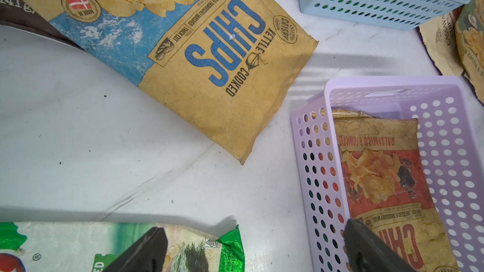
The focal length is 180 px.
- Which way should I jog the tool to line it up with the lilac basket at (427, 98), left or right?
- Relative to the end effector, the lilac basket at (427, 98) falls on the right.
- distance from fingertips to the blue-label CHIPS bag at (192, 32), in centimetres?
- The straight-line distance between the gripper tips and the blue-label CHIPS bag at (192, 32) is 19.5 cm.
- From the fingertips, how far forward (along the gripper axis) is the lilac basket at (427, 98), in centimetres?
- Along where the gripper points, the separation between its tips and the lilac basket at (427, 98) is 21.6 cm.
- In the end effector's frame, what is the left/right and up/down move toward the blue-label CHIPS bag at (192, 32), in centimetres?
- The in-plane displacement from the gripper axis to the blue-label CHIPS bag at (192, 32) amounts to 5.8 cm left and 9.0 cm up.
